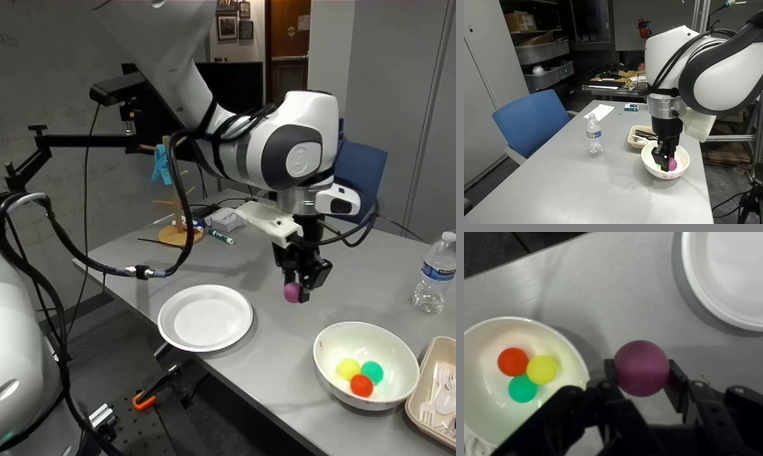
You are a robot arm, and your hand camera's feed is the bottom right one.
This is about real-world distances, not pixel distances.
[request] Quick check: how far is the spot at 498,281 from the spot at 477,369?
[reply] around 126 mm
[request] What's the camera depth reading for the spot at 735,395?
[reply] around 120 mm
[request] Of the purple ball @ 642,368 and the bowl @ 468,378, which one is farther from the camera?
[reply] the bowl
